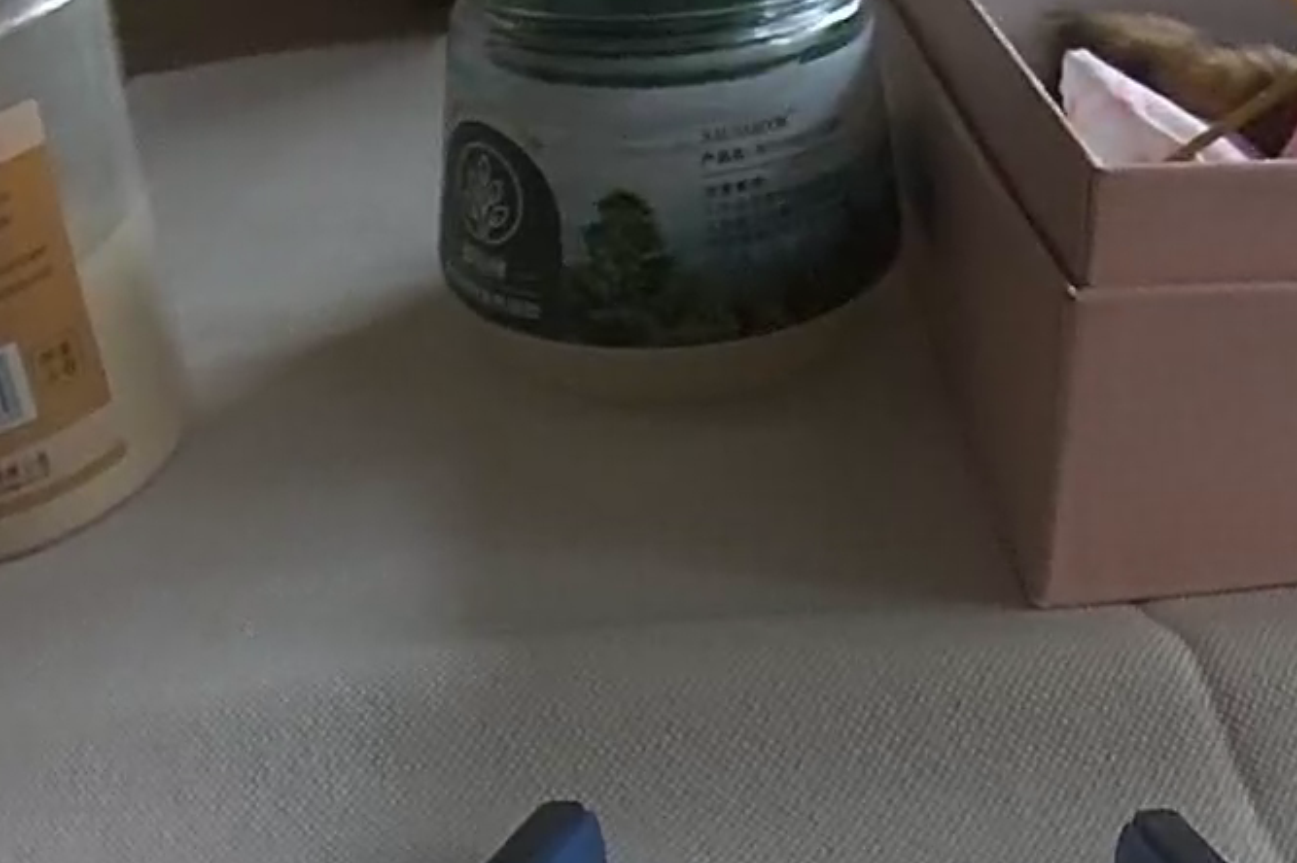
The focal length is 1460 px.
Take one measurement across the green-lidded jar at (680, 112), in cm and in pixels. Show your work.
True size ≈ 7.5 cm
Edge pixels: (444, 112), (887, 112)
Apparent size = 887 − 444 = 443 px
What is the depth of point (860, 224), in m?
0.242
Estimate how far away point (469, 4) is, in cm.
22.5
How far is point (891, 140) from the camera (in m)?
0.249
